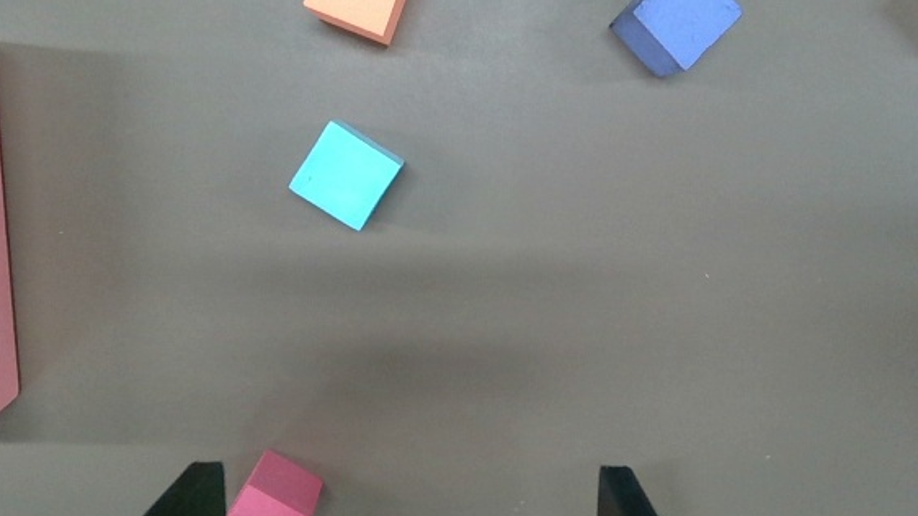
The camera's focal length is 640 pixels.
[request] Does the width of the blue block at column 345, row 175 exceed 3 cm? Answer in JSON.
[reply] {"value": true}
